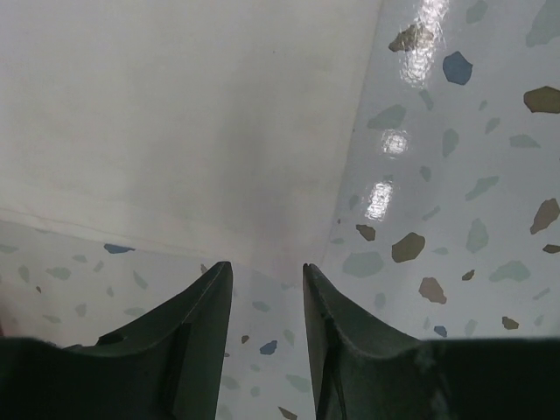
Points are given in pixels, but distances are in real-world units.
From point (115,264), how far is point (274,241)?
Roughly 105 mm
How far is point (428,283) from where the picture was taken?
Roughly 204 mm
Between point (270,106) and point (115,264), which is at greater depth?
Point (115,264)
Tell me the distance between the camera and point (48,178).
Roughly 199 mm
